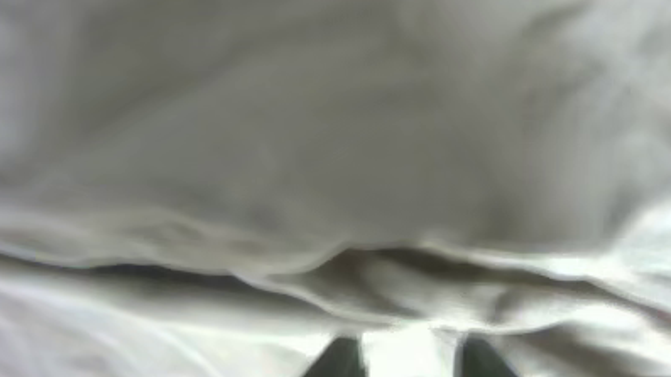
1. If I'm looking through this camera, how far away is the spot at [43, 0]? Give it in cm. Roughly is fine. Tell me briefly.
18cm.
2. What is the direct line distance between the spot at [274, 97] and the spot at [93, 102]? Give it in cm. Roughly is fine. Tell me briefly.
6cm
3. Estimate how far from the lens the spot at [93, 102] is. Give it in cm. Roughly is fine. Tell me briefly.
About 17cm from the camera.
